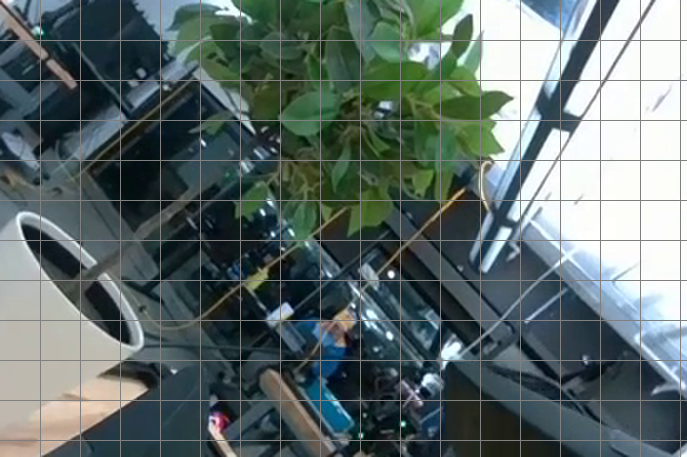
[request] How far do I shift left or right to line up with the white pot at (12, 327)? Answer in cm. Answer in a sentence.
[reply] The off-center distance of the white pot at (12, 327) from the gripper centerline is 18.5 cm to the left.
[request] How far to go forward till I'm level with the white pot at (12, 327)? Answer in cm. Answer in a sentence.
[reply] Along the tool axis, the white pot at (12, 327) sits beyond the tool tip by 24.2 cm.
